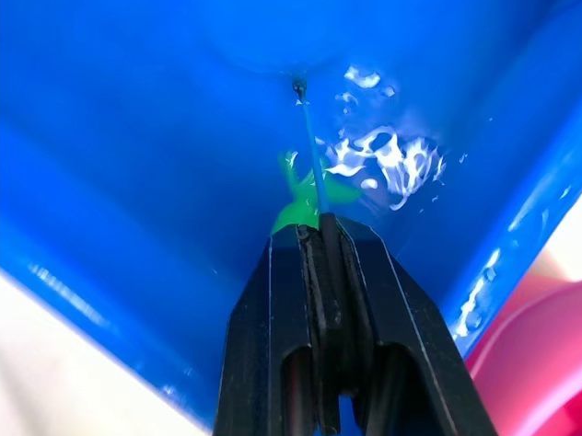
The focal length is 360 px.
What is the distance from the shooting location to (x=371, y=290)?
0.061 meters

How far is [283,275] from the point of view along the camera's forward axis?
6.5 cm

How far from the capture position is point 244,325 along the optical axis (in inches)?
2.32

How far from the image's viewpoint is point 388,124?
13.0 cm

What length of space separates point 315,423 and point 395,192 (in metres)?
0.087

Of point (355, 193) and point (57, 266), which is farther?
point (355, 193)

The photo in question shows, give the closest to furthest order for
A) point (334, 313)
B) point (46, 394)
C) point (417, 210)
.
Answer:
point (334, 313), point (417, 210), point (46, 394)

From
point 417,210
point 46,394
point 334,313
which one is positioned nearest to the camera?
point 334,313

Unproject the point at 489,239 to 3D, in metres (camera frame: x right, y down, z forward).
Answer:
(0.045, 0.005, 0.081)

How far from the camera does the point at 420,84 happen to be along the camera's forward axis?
131mm

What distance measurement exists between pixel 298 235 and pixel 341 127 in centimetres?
6.6

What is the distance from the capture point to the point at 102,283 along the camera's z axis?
8.3 cm

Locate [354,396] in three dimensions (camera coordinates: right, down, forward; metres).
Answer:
(0.011, 0.031, 0.063)

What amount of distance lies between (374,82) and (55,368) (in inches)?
7.71

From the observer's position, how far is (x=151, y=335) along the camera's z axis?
8.0 centimetres

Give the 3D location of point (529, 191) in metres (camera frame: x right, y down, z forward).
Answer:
(0.053, -0.006, 0.080)

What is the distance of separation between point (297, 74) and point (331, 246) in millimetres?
83

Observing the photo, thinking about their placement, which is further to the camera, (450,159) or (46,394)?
(46,394)

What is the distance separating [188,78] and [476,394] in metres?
0.130

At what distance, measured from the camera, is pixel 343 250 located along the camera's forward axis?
0.074 metres

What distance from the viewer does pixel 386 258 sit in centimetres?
6.7

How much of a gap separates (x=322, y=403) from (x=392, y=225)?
7.9cm
